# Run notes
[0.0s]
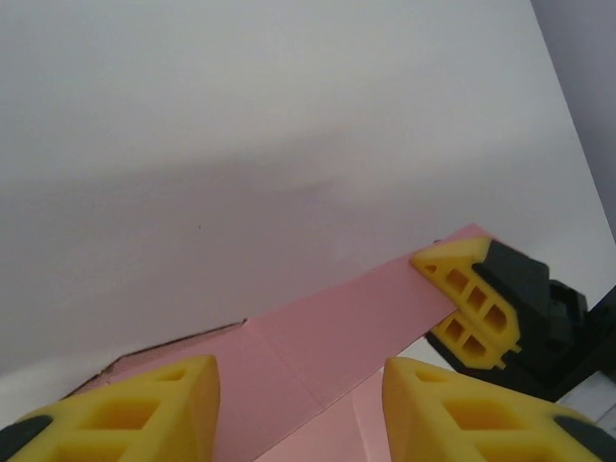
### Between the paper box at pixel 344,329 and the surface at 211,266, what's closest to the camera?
the paper box at pixel 344,329

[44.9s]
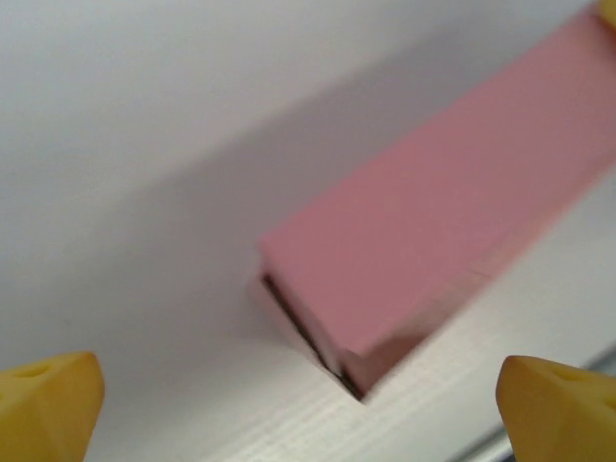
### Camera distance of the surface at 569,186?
0.116m

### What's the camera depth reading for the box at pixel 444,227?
0.108m

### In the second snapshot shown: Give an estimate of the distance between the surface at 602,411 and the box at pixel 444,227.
0.053m

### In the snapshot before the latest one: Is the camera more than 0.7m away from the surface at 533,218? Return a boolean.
false

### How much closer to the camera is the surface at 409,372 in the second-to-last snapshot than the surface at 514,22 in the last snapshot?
0.159m

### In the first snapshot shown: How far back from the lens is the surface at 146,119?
0.254m

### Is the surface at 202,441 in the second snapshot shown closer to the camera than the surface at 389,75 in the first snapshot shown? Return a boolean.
true

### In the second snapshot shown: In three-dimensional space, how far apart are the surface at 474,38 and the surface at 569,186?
0.154m

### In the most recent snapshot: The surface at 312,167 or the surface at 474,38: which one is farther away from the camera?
the surface at 474,38

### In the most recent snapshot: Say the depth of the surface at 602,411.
0.067m

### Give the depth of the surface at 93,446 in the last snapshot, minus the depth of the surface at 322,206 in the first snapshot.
-0.165m

